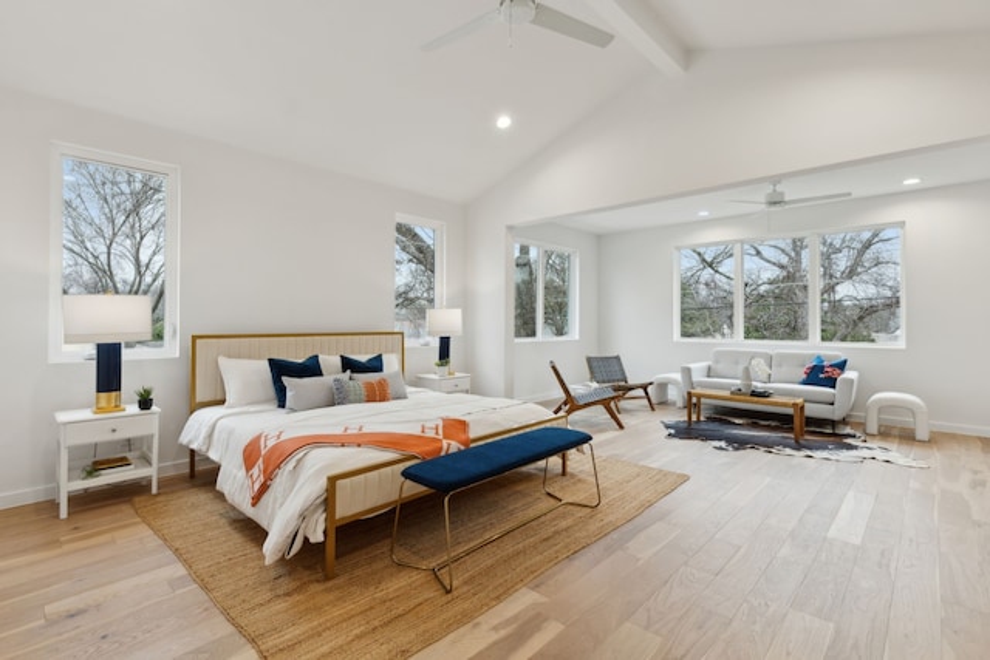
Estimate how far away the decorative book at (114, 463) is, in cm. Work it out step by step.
Edge pixels: (91, 467), (131, 460)
Actual size: about 28.4 cm
Size in pixels = sqrt((131 - 91)^2 + (467 - 460)^2) = 41 px
Focal length: about 480 px
Depth = focal length * actual size / size in pixels = 480 * 28.4 / 41 = 332.5 cm
